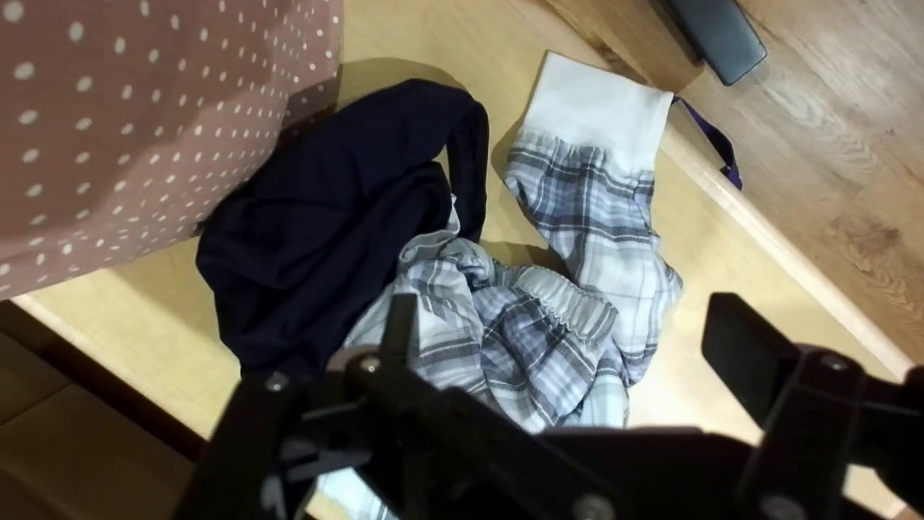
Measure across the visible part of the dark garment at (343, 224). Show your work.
True size ~ 26.3 cm
Edge pixels: (219, 330), (482, 108)
Apparent size = sqrt((482 - 219)**2 + (330 - 108)**2) = 344 px
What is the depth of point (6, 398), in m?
0.740
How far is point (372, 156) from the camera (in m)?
0.383
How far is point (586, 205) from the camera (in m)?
0.440
